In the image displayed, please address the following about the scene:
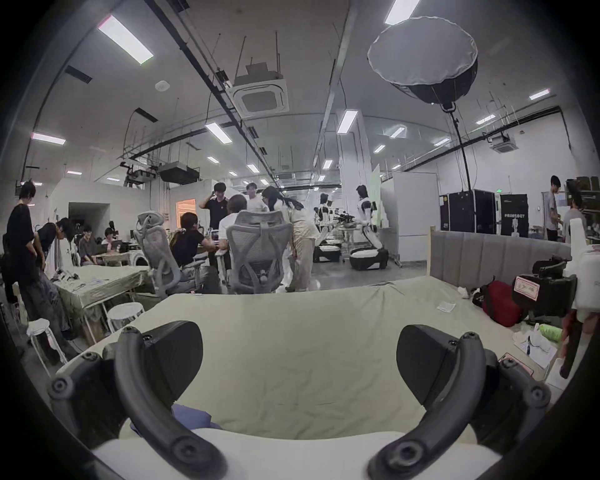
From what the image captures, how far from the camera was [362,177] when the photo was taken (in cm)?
569.1

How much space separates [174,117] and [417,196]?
6786mm

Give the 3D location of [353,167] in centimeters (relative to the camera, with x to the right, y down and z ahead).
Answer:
(184.4, -255.5, 570.9)

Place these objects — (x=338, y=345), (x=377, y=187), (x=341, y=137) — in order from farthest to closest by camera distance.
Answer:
(x=341, y=137), (x=377, y=187), (x=338, y=345)

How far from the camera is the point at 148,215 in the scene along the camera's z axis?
45.26 inches

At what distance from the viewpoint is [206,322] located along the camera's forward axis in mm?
759

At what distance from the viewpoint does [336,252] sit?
3858 millimetres

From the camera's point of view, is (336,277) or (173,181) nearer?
(336,277)

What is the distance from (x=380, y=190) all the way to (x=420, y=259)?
1795 millimetres

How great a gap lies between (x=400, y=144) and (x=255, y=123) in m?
6.17

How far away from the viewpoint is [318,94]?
4.16 metres

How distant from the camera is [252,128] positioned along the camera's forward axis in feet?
19.63

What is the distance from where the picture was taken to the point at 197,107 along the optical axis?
356.1 centimetres

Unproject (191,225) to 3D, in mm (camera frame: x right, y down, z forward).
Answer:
(-1190, -167, 1702)

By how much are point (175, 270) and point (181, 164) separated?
5752mm

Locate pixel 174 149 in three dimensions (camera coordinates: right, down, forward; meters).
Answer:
(-5.087, -3.678, 5.430)

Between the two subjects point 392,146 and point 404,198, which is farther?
point 392,146

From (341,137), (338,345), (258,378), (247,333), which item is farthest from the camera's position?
(341,137)

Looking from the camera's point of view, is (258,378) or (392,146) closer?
(258,378)

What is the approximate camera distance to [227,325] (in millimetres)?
746

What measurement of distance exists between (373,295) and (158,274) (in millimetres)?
1744

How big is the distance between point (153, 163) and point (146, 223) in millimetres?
6670

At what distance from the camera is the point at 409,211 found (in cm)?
289.1
